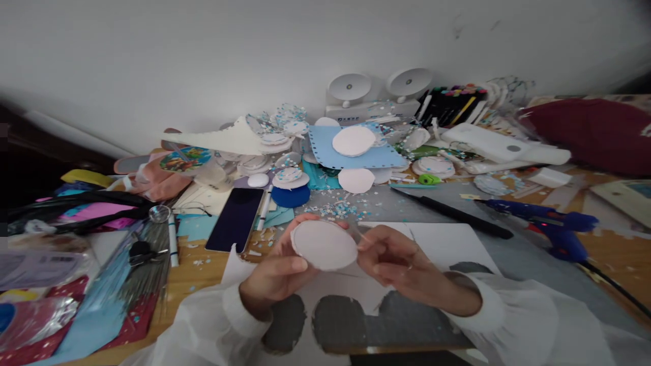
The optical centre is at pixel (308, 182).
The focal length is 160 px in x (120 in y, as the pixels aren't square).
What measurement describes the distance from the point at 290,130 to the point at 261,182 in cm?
16.7

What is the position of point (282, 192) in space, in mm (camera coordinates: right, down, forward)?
(-57, 28, 351)

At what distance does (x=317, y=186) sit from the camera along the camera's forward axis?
36.6 centimetres

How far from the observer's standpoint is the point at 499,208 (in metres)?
0.280

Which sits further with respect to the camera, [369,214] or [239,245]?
[369,214]

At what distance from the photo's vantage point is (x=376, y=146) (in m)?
0.356

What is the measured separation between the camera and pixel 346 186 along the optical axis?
34.1 cm

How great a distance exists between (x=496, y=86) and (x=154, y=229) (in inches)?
32.96

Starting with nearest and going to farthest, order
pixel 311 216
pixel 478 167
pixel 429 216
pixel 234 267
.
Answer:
1. pixel 311 216
2. pixel 234 267
3. pixel 429 216
4. pixel 478 167

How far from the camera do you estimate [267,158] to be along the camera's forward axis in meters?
0.391

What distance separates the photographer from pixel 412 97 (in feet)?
1.383

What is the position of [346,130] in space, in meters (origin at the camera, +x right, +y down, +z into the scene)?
(0.078, -0.143, 0.333)

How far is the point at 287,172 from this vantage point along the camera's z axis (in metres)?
0.373

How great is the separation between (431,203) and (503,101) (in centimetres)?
35.9

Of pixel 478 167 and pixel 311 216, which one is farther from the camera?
pixel 478 167

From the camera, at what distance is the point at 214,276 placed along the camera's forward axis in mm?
266

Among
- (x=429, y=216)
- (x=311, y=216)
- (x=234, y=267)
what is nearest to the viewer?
(x=311, y=216)

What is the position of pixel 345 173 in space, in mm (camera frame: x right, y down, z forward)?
(76, -24, 332)

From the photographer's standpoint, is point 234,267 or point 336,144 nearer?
point 234,267

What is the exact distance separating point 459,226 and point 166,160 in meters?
0.534

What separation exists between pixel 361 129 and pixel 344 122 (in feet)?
0.472

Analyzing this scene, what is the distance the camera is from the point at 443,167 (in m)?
0.353

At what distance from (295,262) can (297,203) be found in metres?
0.196
